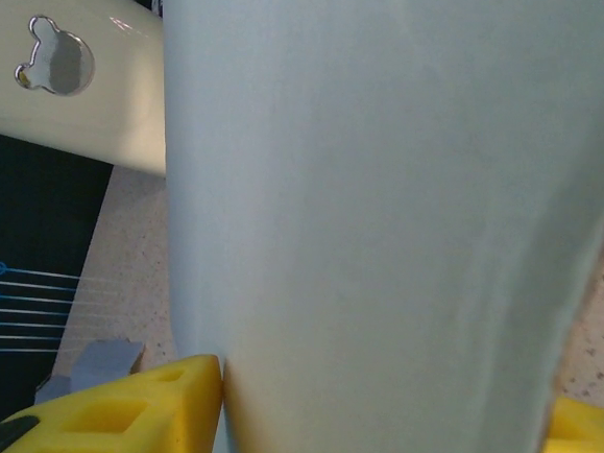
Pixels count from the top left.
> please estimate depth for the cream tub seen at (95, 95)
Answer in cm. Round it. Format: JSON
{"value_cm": 29}
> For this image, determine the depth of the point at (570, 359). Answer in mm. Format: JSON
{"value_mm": 128}
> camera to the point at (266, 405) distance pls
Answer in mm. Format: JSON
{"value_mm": 92}
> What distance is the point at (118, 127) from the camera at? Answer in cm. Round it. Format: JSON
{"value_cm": 31}
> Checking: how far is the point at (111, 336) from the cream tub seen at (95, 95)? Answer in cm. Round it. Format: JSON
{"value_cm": 25}
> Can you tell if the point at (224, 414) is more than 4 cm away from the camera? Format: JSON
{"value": true}
